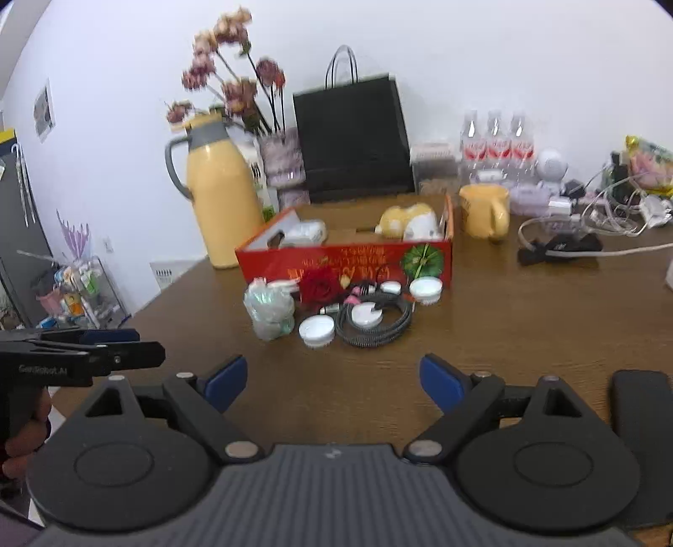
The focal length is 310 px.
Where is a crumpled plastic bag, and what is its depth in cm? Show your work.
Pixel: (269, 309)
Opposite edges: (249, 314), (292, 298)
Span in pixels = √((292 − 249)² + (314 − 298)²) = 46 px
True span ≈ 5.7 cm
Distance = focal length × true span ÷ span in pixels = 310 × 5.7 ÷ 46 = 38.4 cm
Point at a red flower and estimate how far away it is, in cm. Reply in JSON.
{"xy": [320, 286], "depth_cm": 41.0}
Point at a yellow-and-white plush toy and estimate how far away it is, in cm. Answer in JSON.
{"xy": [406, 217], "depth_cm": 52.7}
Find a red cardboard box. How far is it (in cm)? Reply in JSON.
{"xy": [349, 261], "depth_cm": 42.1}
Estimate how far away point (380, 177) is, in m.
0.690
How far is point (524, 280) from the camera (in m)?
0.377
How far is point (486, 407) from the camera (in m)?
0.069
